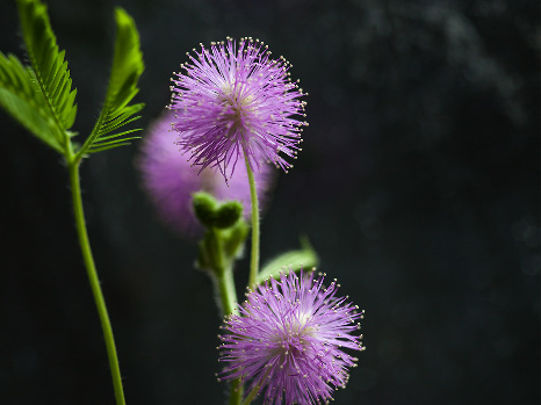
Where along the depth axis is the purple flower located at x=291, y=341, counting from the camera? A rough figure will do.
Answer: 153 mm
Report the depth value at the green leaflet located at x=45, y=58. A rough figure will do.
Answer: 139 mm
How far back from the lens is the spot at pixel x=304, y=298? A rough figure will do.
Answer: 158 mm
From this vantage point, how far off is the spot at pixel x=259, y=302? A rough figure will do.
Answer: 156 mm
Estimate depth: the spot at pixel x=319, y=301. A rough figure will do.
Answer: 158 mm
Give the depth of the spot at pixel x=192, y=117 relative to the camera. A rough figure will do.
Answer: 157 mm
